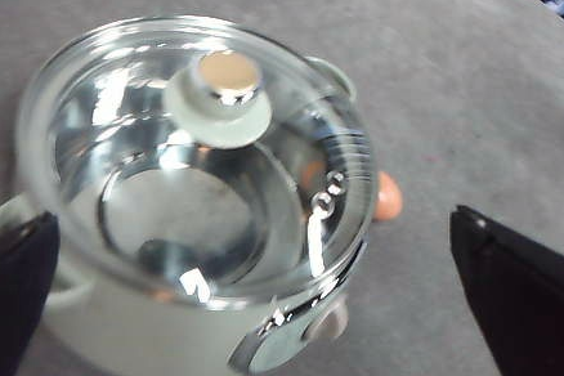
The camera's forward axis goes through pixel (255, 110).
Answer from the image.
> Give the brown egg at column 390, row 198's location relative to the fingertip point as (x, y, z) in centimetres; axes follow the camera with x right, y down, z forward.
12.7, 5.7, 41.8
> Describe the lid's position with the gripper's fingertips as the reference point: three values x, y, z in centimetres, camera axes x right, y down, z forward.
-5.0, 1.7, 38.1
